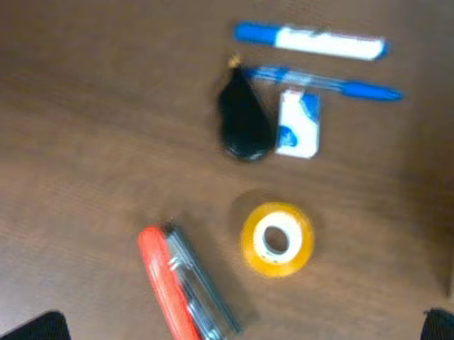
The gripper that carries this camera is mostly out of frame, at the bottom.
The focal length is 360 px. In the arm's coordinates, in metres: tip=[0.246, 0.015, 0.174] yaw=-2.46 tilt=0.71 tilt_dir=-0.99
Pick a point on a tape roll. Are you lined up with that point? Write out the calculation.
Tape roll: pixel (278, 215)
Spot straight below the gripper: (226, 305)
Gap right in the picture ≈ 0.037 m
Gap up in the picture ≈ 0.068 m
Picture right, in the arm's axes = (cos(yaw), sin(yaw)) = (cos(-2.46), sin(-2.46)) = (-0.777, -0.630)
Picture up, in the arm's axes = (-sin(yaw), cos(yaw)) = (0.630, -0.777)
Move = gap right × picture right + gap up × picture up = 0.037 × (-0.777, -0.630) + 0.068 × (0.630, -0.777) = (0.014, -0.076) m
New position = tip + move = (0.246, 0.015) + (0.014, -0.076) = (0.260, -0.061) m
Length of the move = √(0.014² + (-0.076)²) = 0.077 m
Lined up (within 0.02 m)? 0.077 ≥ 0.02, so no
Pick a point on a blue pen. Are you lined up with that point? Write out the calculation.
Blue pen: pixel (357, 89)
Spot straight below the gripper: (226, 305)
Gap right in the picture ≈ 0.110 m
Gap up in the picture ≈ 0.185 m
Picture right, in the arm's axes = (cos(yaw), sin(yaw)) = (cos(-2.46), sin(-2.46)) = (-0.777, -0.630)
Picture up, in the arm's axes = (-sin(yaw), cos(yaw)) = (0.630, -0.777)
Move = gap right × picture right + gap up × picture up = 0.110 × (-0.777, -0.630) + 0.185 × (0.630, -0.777) = (0.031, -0.213) m
New position = tip + move = (0.246, 0.015) + (0.031, -0.213) = (0.277, -0.198) m
Length of the move = √(0.031² + (-0.213)²) = 0.215 m
Lined up (within 0.02 m)? 0.215 ≥ 0.02, so no
